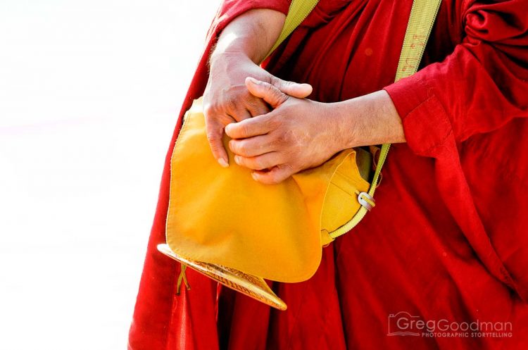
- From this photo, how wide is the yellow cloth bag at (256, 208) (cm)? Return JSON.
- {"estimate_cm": 23.8}
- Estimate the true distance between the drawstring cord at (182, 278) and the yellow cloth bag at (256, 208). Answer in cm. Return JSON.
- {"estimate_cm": 20.2}
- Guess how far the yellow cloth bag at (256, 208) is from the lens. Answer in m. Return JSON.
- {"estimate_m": 1.056}
